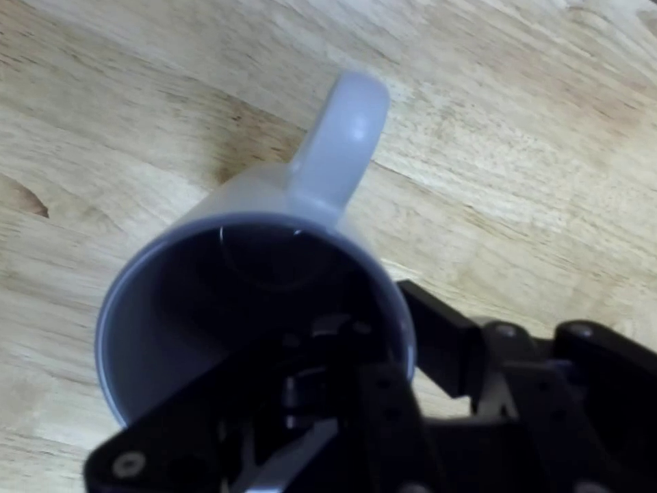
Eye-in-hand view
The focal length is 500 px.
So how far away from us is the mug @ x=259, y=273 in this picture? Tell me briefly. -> 24.9 centimeters.
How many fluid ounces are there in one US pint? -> 16 fluid ounces
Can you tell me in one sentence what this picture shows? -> A pale mug is on or just above a light wood-grain surface, with black gripper parts reaching in from the bottom of the picture.
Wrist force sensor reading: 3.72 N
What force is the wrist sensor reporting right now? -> 3.72 N
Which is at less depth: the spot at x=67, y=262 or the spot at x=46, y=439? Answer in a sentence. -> The spot at x=67, y=262 sits closer.
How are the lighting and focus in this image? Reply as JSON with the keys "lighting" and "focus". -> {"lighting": "bright on the background surface, dark in the lower foreground", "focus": "slightly soft"}
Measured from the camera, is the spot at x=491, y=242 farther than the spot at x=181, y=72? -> Yes.
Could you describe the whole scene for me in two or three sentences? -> The camera looks down at a light wood-grain surface. A pale bluish-grey mug has its open, shadowy mouth facing the camera and its handle pointing up and to the right. Dark mechanical gripper parts with visible screws cover much of the bottom of the view, and part of them overlaps the mug's opening.
